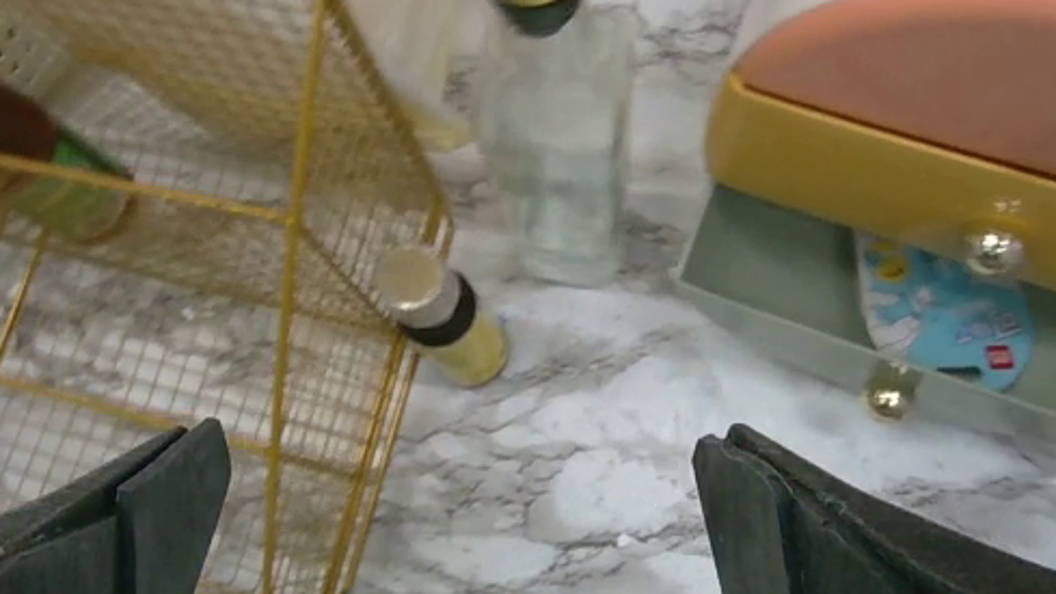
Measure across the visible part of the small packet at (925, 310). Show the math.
True size ≈ 8.4 cm
Edges: (859, 289), (1030, 344)
Apparent size = √((1030 - 859)² + (344 - 289)²) = 180 px
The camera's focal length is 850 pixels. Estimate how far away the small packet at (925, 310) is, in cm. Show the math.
Depth = focal length × true size / apparent size = 850 × 8.4 / 180 = 39.7 cm
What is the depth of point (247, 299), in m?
0.495
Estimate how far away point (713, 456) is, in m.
0.142
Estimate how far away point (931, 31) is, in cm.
23.5
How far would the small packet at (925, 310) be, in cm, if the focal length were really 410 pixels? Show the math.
Depth = focal length × true size / apparent size = 410 × 8.4 / 180 = 19.1 cm
